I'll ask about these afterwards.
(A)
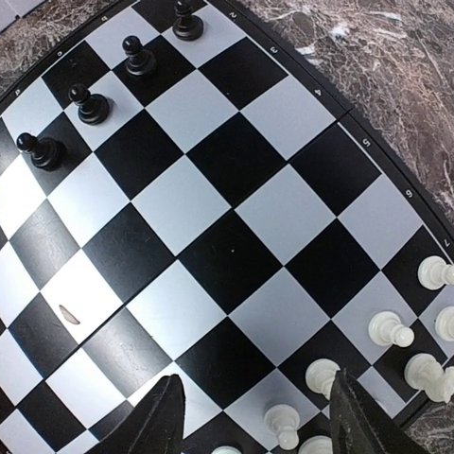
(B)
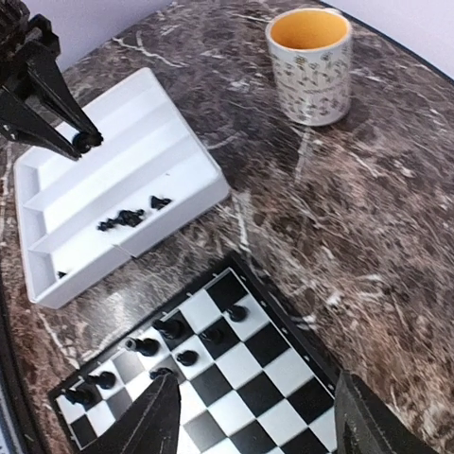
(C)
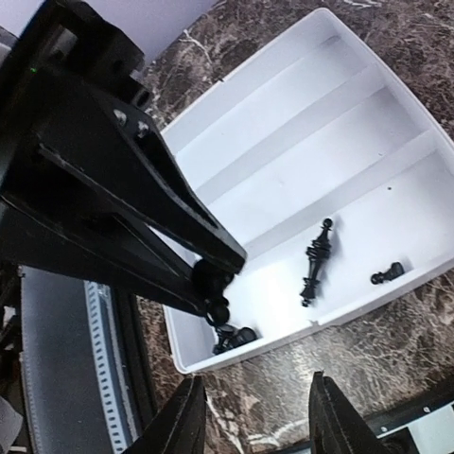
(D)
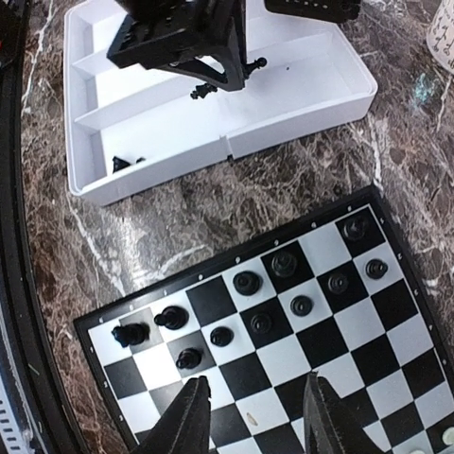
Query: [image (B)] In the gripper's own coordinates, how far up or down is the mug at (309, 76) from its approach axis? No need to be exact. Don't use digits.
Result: up by ninety-six millimetres
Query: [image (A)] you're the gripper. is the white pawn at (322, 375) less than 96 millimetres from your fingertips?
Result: yes
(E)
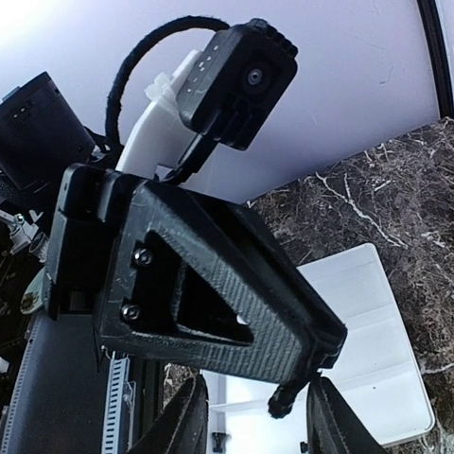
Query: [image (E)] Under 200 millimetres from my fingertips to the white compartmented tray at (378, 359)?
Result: no
